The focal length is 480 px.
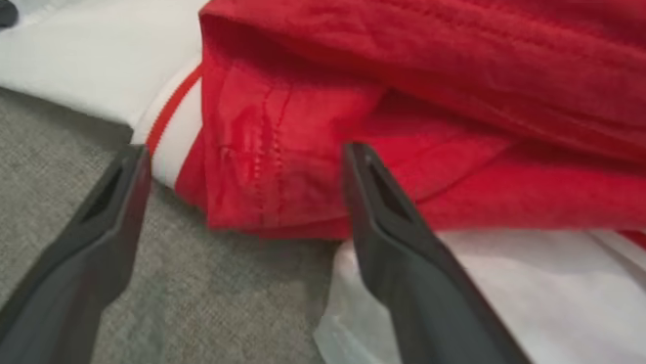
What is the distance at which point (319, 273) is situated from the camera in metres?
0.163

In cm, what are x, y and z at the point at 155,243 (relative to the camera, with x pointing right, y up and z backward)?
(-5.6, -2.1, -15.9)

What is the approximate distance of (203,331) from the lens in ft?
0.492

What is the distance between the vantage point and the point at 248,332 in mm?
152

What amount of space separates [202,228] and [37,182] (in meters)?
0.062

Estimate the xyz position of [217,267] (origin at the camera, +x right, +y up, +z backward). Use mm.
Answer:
(-35, -28, -160)

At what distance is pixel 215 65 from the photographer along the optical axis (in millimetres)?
141

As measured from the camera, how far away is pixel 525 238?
0.142 m

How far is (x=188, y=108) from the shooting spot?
5.74 inches

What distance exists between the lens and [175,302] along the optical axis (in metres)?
0.152

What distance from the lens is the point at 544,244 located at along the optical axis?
143mm

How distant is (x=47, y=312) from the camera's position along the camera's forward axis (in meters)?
0.065

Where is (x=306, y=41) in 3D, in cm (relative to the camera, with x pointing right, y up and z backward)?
(-0.4, 3.8, -13.1)
